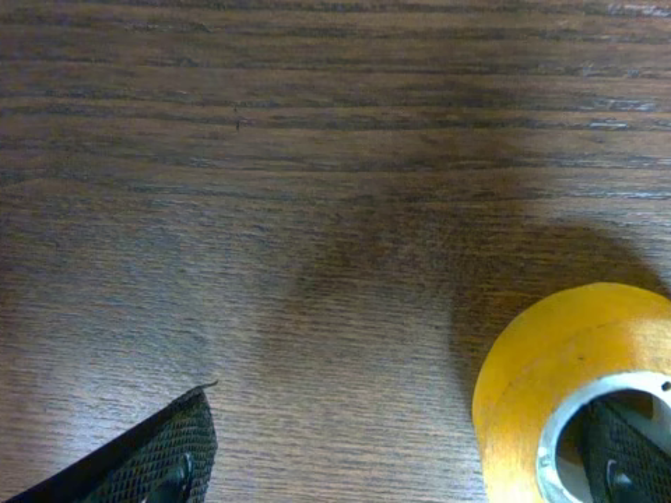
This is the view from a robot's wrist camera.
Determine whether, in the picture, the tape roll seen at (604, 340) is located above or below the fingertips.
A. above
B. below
A.
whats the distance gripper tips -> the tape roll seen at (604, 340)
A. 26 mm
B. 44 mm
B.
